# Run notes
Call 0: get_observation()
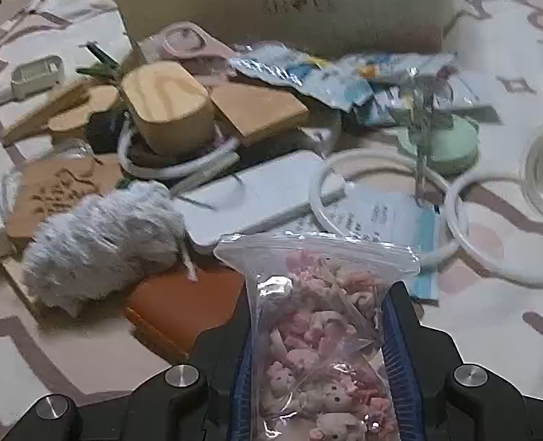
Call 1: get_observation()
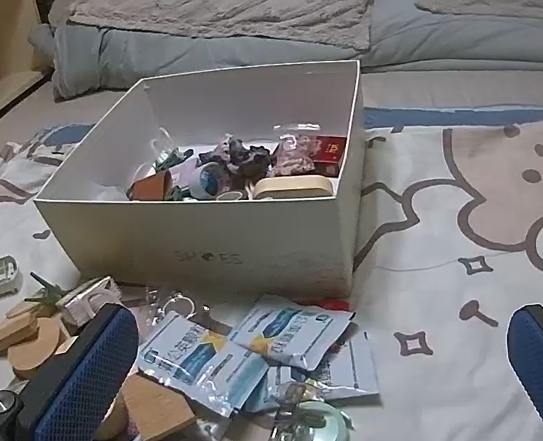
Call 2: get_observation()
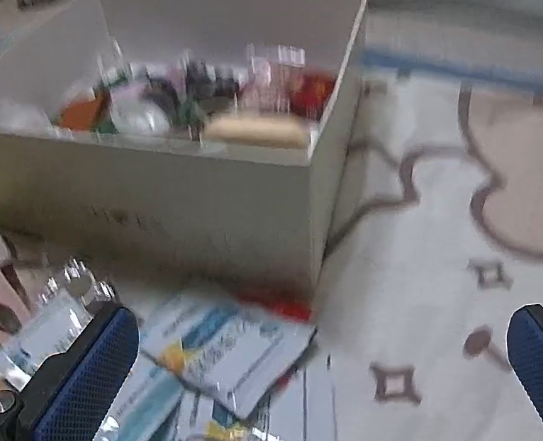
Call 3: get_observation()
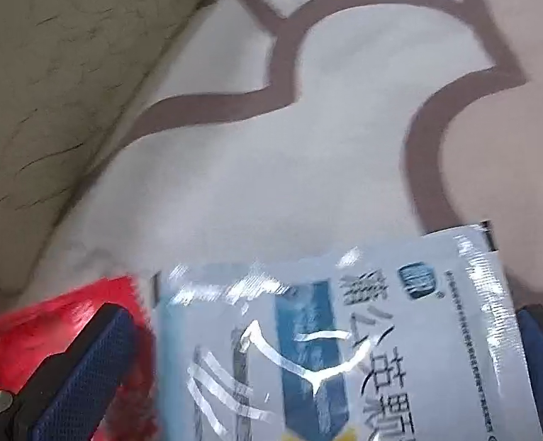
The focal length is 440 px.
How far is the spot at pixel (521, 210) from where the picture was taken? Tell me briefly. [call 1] About 16.4 in.
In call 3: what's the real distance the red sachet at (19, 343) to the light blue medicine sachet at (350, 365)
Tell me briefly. It comes to 4.0 in.
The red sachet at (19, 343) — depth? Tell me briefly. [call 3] The camera is 4.7 in from the red sachet at (19, 343).
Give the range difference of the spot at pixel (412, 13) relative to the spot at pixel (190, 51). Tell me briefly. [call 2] It's 7.9 in deeper.
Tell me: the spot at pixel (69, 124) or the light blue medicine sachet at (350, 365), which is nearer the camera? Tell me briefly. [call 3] It's the light blue medicine sachet at (350, 365).
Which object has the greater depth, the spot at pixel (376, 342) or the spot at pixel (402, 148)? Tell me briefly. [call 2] The spot at pixel (402, 148) is further.
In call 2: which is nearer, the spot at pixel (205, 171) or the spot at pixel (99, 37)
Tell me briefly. The spot at pixel (205, 171) is in front.
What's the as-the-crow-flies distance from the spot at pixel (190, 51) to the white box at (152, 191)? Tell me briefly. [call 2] Looks like 11.1 in.
